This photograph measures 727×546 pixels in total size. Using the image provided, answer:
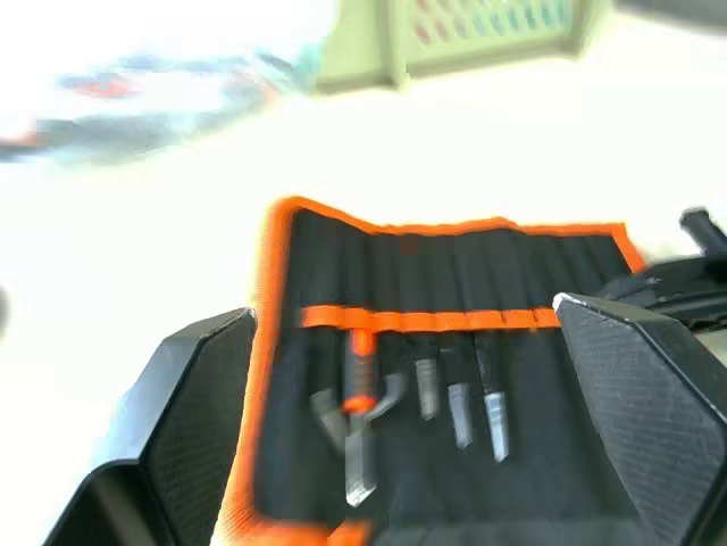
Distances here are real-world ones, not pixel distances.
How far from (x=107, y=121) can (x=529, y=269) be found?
0.253 metres

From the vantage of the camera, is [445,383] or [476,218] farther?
[476,218]

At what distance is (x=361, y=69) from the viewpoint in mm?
337

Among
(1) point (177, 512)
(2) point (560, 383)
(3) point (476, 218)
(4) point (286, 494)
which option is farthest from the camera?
(3) point (476, 218)

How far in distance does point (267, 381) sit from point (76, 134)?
0.182 m

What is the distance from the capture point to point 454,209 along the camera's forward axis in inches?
11.39

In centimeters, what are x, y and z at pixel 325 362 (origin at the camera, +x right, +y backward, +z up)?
(-1.6, -19.7, -4.0)

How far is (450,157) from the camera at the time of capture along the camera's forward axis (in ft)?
1.073

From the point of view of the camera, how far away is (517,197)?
0.302m

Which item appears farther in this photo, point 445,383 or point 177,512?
point 445,383

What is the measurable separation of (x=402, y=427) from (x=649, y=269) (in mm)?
135

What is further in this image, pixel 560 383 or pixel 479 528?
pixel 560 383

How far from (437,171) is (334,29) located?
0.410 feet

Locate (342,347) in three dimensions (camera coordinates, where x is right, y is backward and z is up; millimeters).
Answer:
(-9, -203, -34)

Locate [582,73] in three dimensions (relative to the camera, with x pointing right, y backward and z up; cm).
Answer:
(22.1, -44.5, 20.0)

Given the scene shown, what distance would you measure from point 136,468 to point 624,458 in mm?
77

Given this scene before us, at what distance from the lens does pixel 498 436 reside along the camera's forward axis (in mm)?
184

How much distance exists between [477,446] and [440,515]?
3.2 cm

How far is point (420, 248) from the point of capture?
25.6 centimetres

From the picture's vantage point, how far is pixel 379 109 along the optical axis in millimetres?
363

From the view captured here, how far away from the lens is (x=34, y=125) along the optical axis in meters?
0.238

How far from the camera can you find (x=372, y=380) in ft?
0.634

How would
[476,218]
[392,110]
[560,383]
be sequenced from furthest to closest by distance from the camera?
[392,110] → [476,218] → [560,383]
